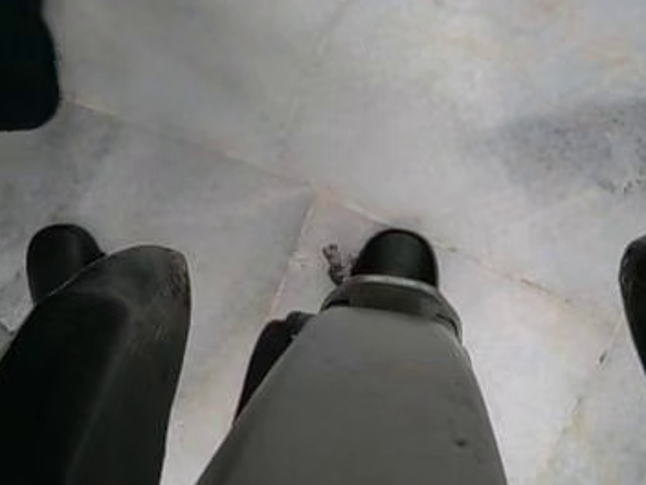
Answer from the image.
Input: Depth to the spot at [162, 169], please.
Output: 61.7 centimeters
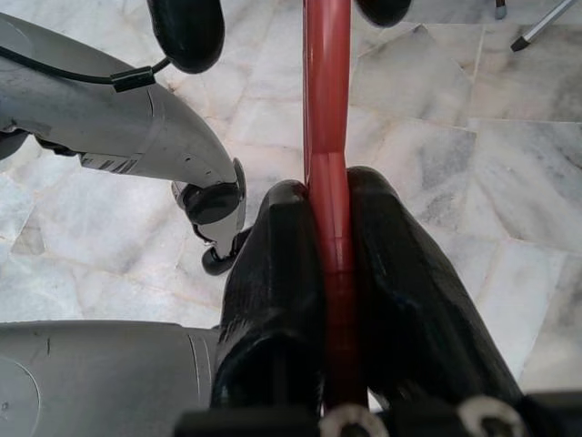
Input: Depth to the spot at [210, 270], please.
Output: 82.2 centimeters
